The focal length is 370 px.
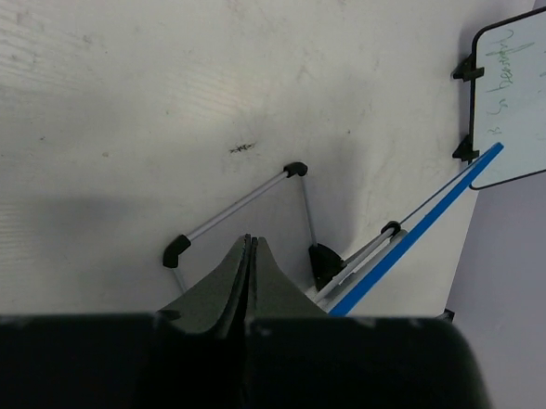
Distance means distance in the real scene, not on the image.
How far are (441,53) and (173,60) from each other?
416 millimetres

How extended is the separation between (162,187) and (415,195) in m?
0.430

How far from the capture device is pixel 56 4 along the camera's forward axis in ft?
0.587

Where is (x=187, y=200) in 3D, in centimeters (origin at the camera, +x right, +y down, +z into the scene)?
(-6.3, -0.3, 26.6)

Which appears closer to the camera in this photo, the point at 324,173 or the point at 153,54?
the point at 153,54

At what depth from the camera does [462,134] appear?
0.639 meters

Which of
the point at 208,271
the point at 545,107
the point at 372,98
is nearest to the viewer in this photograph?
the point at 208,271

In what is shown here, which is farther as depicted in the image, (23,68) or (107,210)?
(107,210)

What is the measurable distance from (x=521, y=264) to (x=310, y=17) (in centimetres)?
75.2

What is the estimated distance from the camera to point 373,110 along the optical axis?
1.362 feet

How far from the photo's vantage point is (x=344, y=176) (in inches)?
16.07

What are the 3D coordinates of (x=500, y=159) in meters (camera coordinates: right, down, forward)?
(0.400, -0.080, 0.641)

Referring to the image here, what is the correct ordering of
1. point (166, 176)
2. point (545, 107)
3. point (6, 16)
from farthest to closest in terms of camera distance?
point (545, 107) > point (166, 176) > point (6, 16)

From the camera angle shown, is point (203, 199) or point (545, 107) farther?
point (545, 107)

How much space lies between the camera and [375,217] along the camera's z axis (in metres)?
0.487

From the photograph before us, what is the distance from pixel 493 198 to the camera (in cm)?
82.5

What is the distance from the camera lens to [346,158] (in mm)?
401

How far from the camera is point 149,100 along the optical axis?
0.227 metres

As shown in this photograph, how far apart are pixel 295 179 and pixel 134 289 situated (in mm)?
173

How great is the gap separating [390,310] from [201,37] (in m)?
0.530

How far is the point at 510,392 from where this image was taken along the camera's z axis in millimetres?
795

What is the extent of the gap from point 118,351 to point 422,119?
543 mm

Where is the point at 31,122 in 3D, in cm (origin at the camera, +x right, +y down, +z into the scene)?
(-12.5, -4.2, 18.5)
